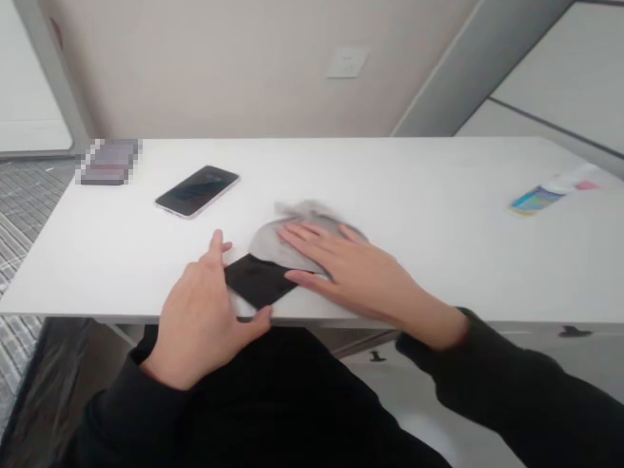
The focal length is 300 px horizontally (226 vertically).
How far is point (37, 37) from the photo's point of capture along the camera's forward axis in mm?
390

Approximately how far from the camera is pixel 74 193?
1.249 feet

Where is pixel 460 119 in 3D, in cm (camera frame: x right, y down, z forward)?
(37.9, -41.6, 96.8)

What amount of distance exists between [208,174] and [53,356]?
47.2 cm

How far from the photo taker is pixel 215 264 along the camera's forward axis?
291 millimetres

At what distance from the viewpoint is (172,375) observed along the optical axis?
251mm

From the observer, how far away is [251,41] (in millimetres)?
800

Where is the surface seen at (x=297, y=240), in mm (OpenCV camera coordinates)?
(-18, 10, 402)

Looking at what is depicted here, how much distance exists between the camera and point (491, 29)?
82.1 cm

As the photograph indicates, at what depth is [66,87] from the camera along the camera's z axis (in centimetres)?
50.0

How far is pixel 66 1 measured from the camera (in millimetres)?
471

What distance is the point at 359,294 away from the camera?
352mm

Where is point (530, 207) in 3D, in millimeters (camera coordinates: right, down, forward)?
(273, -56, 541)

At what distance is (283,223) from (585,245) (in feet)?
1.579

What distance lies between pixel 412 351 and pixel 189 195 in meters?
0.341

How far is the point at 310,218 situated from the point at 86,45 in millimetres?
824
